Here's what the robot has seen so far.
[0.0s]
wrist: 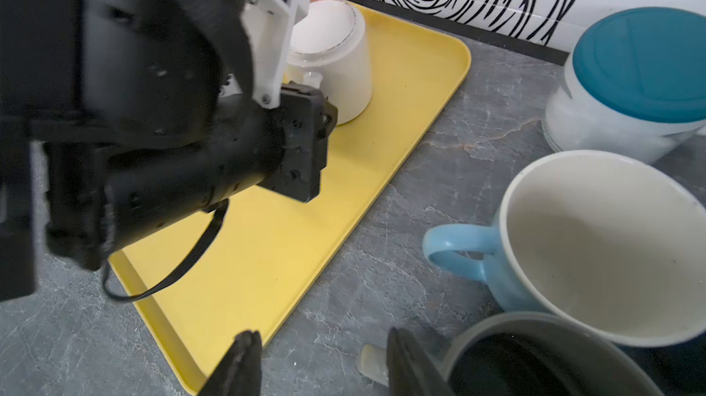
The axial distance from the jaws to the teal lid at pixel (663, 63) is 135mm.
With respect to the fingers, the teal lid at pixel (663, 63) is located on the right.
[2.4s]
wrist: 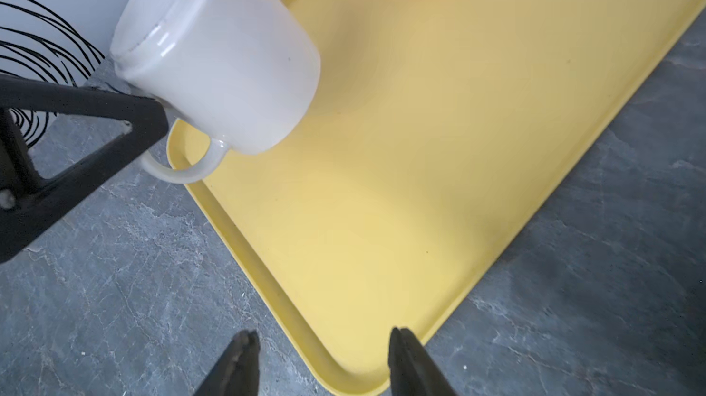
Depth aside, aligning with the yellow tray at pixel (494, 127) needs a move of 116mm to the right and 12mm up.
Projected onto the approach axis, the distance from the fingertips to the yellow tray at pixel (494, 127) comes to 135mm.
